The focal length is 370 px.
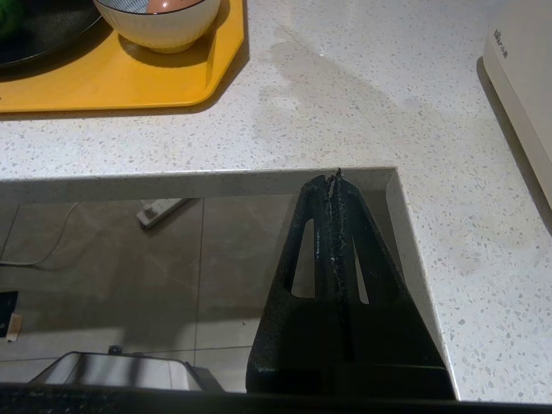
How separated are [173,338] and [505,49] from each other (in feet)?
3.765

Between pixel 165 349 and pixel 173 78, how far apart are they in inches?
39.71

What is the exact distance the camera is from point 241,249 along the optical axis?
132.4cm

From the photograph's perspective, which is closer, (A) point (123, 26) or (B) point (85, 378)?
(A) point (123, 26)

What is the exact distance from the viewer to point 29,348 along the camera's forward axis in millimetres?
1159

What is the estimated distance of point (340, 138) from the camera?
1.026 ft

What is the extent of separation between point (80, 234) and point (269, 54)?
1.244m

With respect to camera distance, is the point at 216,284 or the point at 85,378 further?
the point at 216,284

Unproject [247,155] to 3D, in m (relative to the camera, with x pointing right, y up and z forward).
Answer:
(-0.024, 0.042, 0.305)

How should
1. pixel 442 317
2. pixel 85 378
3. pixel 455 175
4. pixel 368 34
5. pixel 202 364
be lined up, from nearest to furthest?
pixel 442 317 → pixel 455 175 → pixel 368 34 → pixel 85 378 → pixel 202 364

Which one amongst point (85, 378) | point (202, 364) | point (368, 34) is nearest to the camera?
point (368, 34)

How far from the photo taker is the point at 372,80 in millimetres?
344

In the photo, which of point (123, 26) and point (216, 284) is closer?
point (123, 26)

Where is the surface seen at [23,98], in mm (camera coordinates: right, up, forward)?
(-225, 97, 335)

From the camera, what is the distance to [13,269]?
1287 mm

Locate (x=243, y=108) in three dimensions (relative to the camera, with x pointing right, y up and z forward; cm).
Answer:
(-2.9, 8.7, 32.7)

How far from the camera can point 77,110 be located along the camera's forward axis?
33.1cm

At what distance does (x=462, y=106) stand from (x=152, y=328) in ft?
3.713

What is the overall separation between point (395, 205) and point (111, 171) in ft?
0.762

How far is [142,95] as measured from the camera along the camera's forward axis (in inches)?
13.44

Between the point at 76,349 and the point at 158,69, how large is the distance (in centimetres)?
109.9

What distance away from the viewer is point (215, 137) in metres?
0.314

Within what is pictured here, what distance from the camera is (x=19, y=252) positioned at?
51.98 inches
